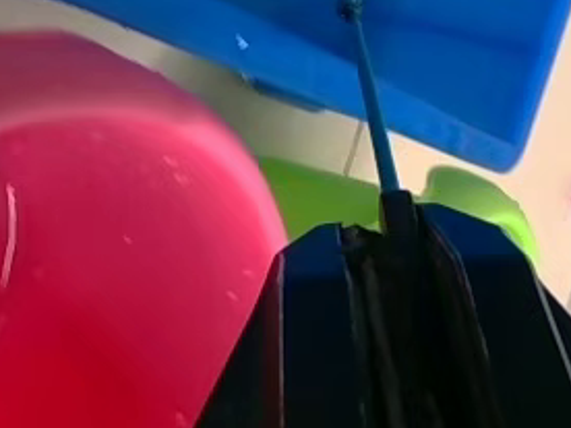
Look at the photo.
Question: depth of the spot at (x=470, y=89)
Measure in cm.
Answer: 26.7 cm

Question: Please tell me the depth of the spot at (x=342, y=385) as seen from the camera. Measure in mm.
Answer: 62 mm

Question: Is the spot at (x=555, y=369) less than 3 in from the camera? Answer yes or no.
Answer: yes

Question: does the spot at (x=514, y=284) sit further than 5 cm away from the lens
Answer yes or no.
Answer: yes

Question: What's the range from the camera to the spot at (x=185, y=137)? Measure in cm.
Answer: 12.5 cm

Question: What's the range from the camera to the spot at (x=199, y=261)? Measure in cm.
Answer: 15.2 cm

